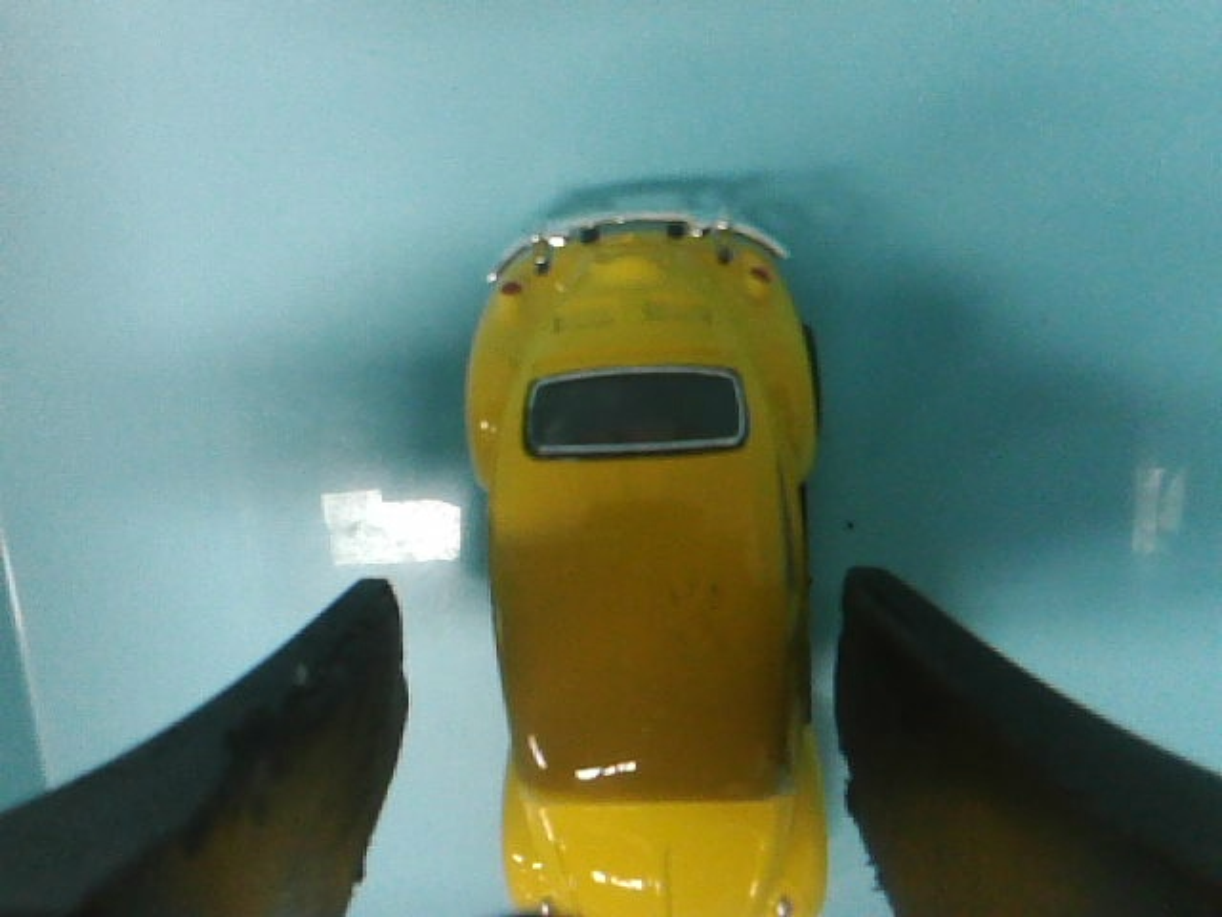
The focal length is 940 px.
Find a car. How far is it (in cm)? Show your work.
Position in the image: (642, 373)
Opposite edges: (490, 569), (807, 563)
Apparent span = sqrt((807 - 490)**2 + (569 - 563)**2) = 317 px
Real span ~ 3.7 cm
Distance = focal length * real span / apparent span = 940 * 3.7 / 317 = 11.0 cm
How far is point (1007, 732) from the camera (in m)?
0.08
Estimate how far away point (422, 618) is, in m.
0.15
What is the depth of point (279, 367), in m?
0.14
